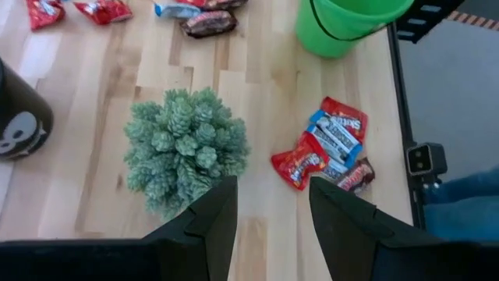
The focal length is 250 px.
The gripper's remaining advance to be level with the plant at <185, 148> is 13 cm.
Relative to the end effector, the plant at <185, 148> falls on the left.
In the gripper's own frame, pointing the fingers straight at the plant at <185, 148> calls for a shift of 7 cm left and 3 cm down.
